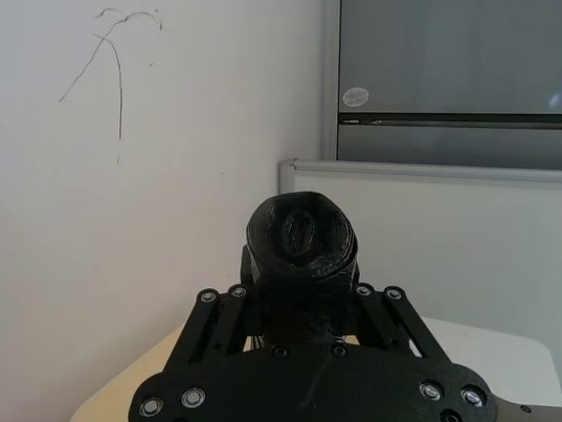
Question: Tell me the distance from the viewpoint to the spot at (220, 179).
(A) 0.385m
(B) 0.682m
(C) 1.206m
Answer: B

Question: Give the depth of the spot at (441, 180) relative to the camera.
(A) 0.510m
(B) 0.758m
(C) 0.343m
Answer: B

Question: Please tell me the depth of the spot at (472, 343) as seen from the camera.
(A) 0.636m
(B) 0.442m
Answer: A

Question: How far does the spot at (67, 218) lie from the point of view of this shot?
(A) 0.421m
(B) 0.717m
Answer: A

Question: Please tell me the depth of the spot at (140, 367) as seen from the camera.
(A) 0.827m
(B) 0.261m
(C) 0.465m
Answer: C

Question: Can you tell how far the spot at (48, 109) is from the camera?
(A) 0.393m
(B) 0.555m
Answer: A

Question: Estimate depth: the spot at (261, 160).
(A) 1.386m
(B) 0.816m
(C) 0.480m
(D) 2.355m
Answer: B

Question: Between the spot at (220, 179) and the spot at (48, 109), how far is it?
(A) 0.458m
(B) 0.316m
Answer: B

